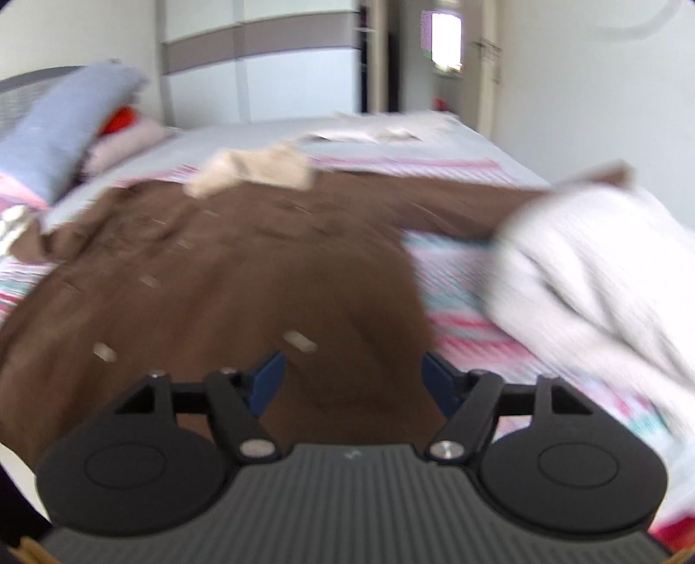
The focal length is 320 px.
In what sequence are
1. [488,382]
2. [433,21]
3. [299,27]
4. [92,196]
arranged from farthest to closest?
[433,21], [299,27], [92,196], [488,382]

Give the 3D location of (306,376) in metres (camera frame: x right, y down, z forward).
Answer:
(-0.032, 0.064, 0.221)

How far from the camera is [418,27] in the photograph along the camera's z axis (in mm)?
2755

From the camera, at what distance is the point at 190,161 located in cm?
89.1

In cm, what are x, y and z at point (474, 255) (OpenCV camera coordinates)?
(14.6, -3.6, 37.1)

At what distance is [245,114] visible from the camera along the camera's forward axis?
208.7 cm

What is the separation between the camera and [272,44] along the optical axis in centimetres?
176.4

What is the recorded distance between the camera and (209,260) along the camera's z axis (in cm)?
33.9

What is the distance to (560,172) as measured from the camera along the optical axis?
4.162 feet

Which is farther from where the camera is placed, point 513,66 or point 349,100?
point 349,100

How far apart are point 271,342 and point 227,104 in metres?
2.449

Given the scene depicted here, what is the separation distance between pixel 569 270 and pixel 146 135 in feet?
5.263

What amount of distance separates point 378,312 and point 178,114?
106.79 inches

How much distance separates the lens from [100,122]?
0.856m

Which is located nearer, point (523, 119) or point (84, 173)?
point (84, 173)

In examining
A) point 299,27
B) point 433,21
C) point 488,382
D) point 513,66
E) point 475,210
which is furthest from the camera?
point 433,21

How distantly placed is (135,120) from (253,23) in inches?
49.66

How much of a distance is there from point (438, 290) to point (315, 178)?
0.350 meters

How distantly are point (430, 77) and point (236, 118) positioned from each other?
7.685ft

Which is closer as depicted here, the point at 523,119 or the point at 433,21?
the point at 523,119

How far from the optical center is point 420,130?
96.5cm

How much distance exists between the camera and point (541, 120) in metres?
1.325

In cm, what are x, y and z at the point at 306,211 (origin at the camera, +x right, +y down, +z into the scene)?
(-6.8, -10.8, 46.6)
